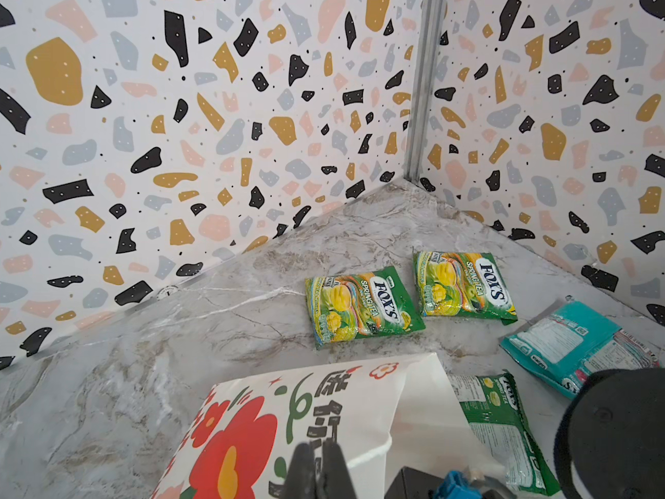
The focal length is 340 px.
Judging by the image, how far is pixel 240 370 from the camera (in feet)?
1.57

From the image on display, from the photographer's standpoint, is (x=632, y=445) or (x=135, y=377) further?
(x=135, y=377)

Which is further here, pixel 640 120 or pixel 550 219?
pixel 550 219

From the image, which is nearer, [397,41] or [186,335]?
[186,335]

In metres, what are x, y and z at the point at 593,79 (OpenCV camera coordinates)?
(0.398, -0.239, 0.550)

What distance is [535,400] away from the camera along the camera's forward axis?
0.44 meters

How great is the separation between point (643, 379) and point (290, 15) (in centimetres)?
58.9

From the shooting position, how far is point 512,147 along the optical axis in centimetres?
67.8

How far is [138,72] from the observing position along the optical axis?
0.46 meters

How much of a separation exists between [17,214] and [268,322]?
0.36 m

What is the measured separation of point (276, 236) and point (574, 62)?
58.1 cm

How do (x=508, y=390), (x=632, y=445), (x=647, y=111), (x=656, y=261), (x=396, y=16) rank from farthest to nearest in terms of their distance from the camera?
1. (x=396, y=16)
2. (x=656, y=261)
3. (x=647, y=111)
4. (x=508, y=390)
5. (x=632, y=445)

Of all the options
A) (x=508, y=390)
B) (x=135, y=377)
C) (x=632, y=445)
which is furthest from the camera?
(x=135, y=377)

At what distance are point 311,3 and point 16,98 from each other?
41.6 centimetres

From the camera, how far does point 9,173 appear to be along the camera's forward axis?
1.370 feet

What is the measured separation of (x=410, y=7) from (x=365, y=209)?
0.36 metres

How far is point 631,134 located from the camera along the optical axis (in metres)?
0.54

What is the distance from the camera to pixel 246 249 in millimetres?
700

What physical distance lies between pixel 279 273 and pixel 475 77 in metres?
0.51

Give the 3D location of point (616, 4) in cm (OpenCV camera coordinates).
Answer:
(39.1, -31.4, 50.6)

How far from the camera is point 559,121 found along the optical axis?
0.60 metres

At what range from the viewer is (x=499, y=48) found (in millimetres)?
637

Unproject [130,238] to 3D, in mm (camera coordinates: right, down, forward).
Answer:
(-328, -14, 548)
